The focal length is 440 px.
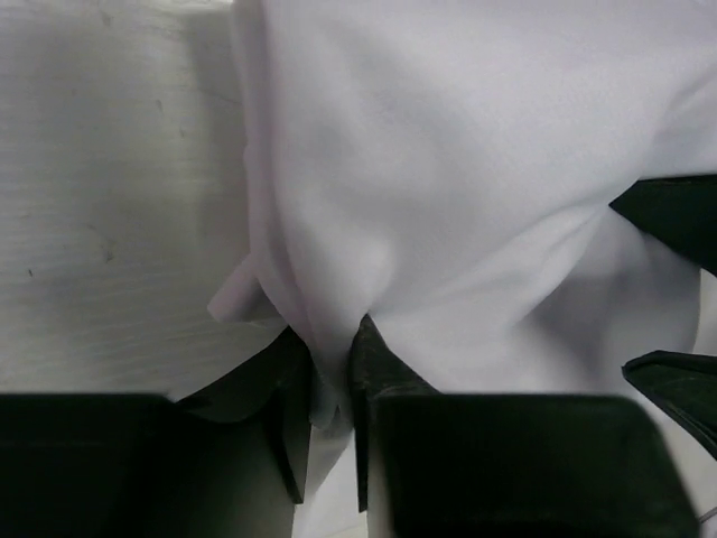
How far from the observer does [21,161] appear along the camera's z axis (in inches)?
3.87

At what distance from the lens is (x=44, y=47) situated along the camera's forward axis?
9.2 centimetres

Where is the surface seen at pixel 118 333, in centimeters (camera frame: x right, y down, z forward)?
(-6.7, 1.7, 12.5)

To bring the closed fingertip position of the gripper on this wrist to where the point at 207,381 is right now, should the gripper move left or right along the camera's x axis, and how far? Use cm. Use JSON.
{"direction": "left", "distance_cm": 4.2}

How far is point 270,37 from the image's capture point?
10.2 centimetres

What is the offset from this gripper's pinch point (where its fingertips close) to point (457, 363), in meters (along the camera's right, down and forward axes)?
(0.046, 0.017, 0.017)

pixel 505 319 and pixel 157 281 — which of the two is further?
pixel 505 319

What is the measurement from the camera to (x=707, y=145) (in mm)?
159

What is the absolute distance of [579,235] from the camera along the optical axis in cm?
16.9

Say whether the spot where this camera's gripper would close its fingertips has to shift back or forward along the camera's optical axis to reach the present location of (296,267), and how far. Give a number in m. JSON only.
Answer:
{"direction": "back", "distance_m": 0.031}

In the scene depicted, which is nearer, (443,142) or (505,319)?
(443,142)

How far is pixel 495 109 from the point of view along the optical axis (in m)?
0.12

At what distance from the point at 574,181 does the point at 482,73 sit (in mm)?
49

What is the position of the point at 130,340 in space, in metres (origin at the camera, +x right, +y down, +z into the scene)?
(-0.064, 0.020, 0.128)

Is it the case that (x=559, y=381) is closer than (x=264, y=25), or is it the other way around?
(x=264, y=25)

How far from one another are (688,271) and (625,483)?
213mm

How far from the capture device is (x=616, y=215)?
184 mm

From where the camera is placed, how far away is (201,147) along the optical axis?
0.11 meters

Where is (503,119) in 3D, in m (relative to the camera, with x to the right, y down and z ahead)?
(0.043, -0.043, 0.123)

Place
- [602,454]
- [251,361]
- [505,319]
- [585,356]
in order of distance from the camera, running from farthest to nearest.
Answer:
1. [585,356]
2. [505,319]
3. [251,361]
4. [602,454]

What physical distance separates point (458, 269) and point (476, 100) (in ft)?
0.17

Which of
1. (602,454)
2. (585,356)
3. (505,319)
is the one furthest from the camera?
(585,356)

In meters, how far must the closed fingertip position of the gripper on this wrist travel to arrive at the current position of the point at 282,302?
0.03

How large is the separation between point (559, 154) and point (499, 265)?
0.131ft

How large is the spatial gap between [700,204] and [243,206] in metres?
0.17

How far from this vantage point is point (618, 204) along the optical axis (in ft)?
0.59

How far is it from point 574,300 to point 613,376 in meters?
0.04
